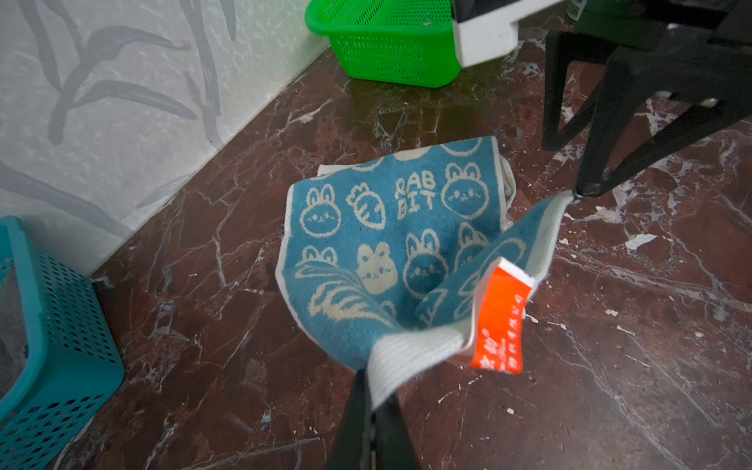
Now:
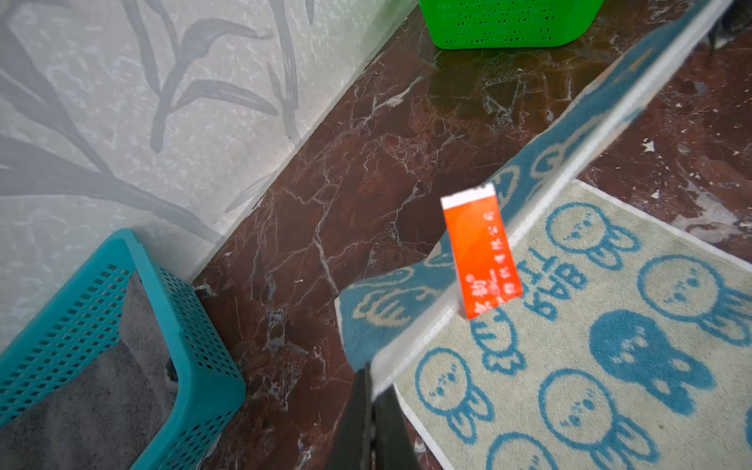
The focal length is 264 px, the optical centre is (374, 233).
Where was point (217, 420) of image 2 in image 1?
[83, 402]
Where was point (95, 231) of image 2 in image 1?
out of view
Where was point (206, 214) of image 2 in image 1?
[114, 208]
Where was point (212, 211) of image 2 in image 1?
[120, 205]
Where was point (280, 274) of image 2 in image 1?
[177, 268]
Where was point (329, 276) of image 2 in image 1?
[221, 271]
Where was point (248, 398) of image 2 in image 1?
[125, 383]
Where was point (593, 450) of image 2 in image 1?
hidden
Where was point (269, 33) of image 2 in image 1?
[187, 44]
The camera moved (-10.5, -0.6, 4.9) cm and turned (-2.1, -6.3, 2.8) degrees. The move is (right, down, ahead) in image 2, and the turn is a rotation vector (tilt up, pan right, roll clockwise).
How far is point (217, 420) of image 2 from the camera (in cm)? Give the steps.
Match in image 1: (83, 402)
Lens distortion: small, but non-square pixels can throw off triangulation
Depth by eye ≈ 25.6 cm
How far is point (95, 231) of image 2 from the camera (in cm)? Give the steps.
Match in image 1: out of view, so can't triangulate
Depth by eye ≈ 32.4 cm
